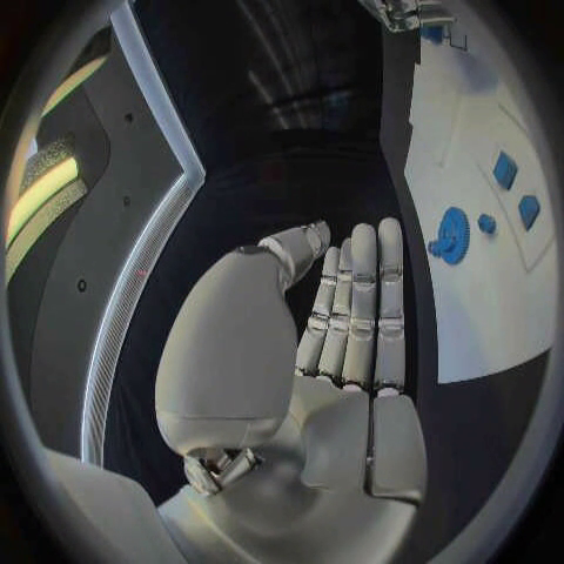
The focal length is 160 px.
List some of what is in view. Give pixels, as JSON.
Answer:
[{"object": "board", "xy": [494, 295]}, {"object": "gear", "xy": [451, 233]}]

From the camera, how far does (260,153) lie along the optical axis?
3.561 ft

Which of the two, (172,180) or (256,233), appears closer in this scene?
(256,233)

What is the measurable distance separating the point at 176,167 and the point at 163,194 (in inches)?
9.62

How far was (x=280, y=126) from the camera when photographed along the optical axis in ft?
2.924

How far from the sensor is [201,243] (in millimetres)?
960

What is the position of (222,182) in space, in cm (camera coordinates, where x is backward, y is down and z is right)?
(-115.1, -65.0, -50.7)

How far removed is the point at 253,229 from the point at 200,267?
37.9cm

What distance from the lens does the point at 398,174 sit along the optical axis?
0.350 metres

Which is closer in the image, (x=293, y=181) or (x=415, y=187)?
(x=415, y=187)

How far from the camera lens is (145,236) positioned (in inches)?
40.59

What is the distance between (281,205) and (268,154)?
52.5 centimetres

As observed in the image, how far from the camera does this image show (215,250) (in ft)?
2.886

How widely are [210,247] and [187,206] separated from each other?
0.689m

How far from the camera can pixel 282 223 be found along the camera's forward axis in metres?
0.776

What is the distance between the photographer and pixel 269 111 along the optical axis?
83.2 centimetres

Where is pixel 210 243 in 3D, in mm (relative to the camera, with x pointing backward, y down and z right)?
(-922, -190, -460)
